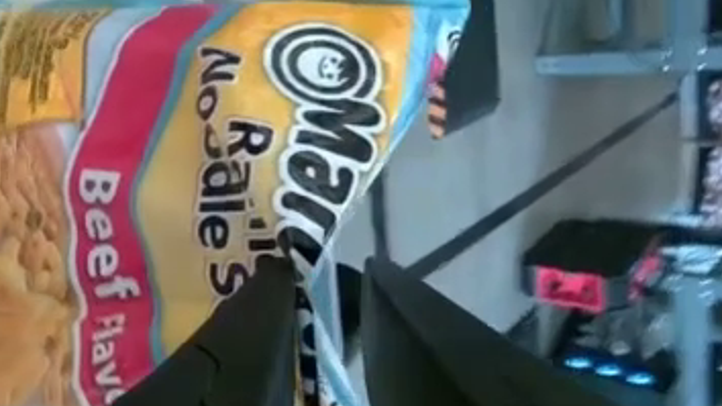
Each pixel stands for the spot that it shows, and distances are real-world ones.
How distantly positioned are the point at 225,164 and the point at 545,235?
9.918 feet

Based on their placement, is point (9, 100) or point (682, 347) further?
point (682, 347)

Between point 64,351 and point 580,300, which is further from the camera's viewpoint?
point 580,300

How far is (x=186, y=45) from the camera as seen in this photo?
123 mm

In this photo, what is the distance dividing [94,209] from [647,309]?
10.780 ft

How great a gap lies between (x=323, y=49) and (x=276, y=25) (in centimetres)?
1.0

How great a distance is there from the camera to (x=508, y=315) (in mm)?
2724

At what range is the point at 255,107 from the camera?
0.388 feet

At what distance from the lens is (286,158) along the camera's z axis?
0.381ft

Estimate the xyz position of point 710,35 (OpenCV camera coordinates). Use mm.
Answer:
(1264, -616, 2584)

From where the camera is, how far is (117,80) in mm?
124

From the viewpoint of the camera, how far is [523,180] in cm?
278.1

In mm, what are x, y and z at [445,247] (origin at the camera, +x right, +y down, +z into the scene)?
(270, 147, 2259)

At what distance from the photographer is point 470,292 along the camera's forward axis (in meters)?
2.429

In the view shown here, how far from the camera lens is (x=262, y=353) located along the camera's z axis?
0.232 ft

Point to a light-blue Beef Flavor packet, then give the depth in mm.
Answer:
[158, 192], 120 mm

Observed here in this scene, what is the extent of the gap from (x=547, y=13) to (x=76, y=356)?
3010 millimetres

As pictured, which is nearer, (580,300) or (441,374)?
(441,374)
